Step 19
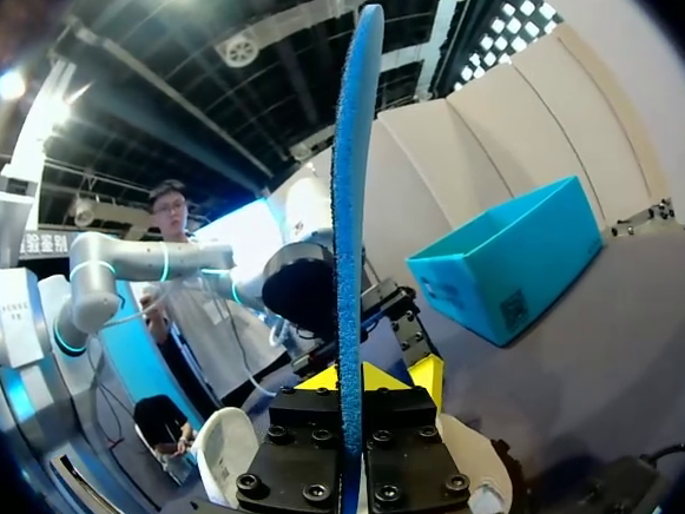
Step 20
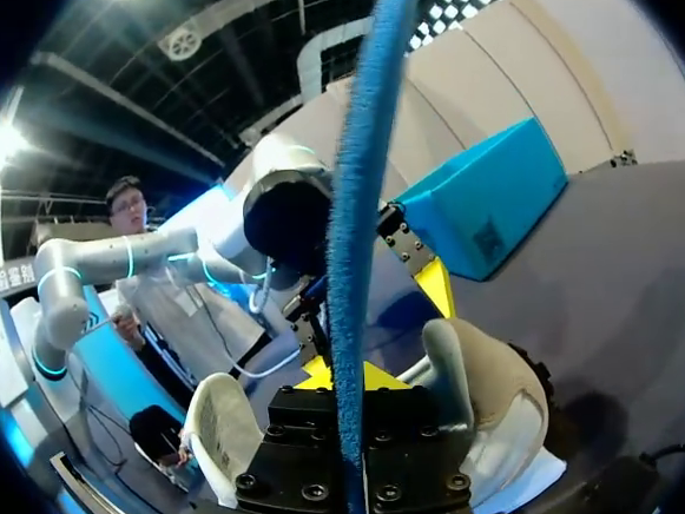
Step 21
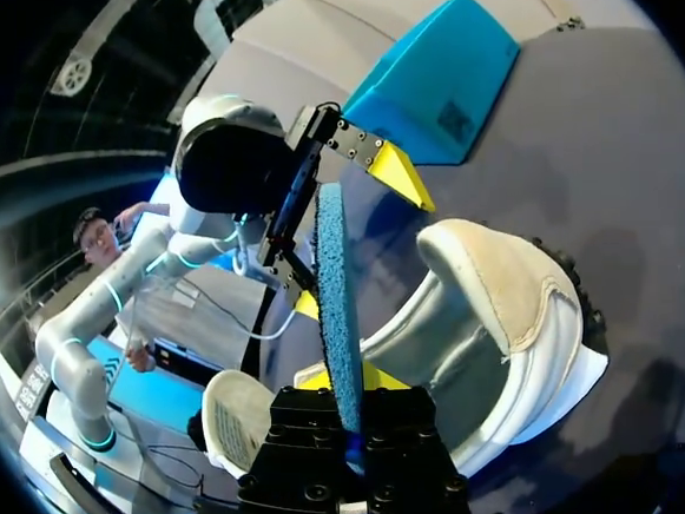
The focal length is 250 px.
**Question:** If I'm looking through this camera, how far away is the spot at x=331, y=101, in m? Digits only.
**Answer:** 1.47

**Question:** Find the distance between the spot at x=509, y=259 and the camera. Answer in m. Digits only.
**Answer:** 0.06

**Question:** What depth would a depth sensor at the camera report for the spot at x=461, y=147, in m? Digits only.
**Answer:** 0.26

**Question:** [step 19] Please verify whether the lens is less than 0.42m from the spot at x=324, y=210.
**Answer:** Yes.

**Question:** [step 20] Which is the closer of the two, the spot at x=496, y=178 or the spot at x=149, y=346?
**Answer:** spot at x=496, y=178

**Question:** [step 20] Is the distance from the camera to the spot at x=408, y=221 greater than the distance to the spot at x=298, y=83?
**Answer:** No.

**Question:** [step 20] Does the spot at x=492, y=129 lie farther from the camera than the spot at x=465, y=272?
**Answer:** Yes.

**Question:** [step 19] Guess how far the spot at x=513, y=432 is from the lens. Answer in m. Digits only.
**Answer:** 0.14

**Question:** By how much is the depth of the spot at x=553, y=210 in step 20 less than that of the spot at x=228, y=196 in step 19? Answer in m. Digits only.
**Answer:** 5.82

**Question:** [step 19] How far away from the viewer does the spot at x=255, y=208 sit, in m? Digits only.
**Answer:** 1.91

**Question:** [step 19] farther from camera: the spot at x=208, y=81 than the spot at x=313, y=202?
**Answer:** Yes.

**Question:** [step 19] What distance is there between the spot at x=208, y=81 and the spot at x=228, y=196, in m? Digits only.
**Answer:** 3.45

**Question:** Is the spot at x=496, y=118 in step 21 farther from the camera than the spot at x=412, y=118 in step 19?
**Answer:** No.

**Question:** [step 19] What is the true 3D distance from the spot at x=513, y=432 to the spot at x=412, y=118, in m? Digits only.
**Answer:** 2.08

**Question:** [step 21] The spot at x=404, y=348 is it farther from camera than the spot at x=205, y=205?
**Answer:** No.

